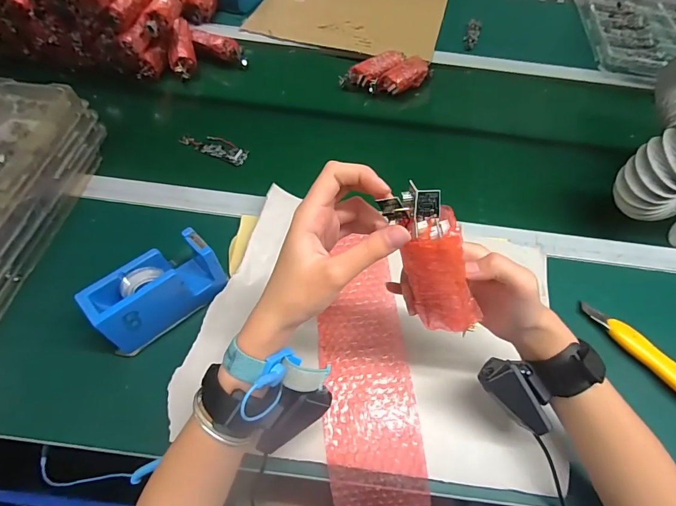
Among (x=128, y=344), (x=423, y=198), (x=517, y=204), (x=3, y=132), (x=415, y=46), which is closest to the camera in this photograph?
(x=423, y=198)

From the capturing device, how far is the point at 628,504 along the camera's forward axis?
0.935ft

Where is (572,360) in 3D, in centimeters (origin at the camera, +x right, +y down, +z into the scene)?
(18.9, 8.6, 29.3)

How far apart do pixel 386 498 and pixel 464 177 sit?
0.56 metres

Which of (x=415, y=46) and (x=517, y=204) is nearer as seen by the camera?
(x=517, y=204)

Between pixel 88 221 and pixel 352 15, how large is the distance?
0.67 meters

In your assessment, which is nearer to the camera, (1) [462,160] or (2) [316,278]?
(2) [316,278]

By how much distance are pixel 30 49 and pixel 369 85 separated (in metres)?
0.61

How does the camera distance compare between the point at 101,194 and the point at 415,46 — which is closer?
the point at 101,194

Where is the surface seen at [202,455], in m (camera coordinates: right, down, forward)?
(-0.107, 0.161, 0.300)

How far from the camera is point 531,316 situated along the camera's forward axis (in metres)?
0.29

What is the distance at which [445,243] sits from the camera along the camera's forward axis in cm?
23.5

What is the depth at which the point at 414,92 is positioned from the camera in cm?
74.4

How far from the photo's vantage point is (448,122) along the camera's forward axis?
2.380 feet

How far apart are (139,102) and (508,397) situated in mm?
841

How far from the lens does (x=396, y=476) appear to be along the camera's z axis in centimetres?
34.9

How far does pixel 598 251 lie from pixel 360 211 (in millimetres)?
418

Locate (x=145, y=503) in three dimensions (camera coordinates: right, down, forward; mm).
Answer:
(-146, 191, 289)

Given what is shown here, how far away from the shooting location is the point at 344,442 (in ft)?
1.17

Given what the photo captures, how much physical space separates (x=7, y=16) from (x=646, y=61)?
1151 mm

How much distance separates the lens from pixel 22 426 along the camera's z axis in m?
0.39

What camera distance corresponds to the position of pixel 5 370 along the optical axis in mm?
422

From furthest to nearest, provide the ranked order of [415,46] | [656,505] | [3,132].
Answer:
[415,46]
[3,132]
[656,505]
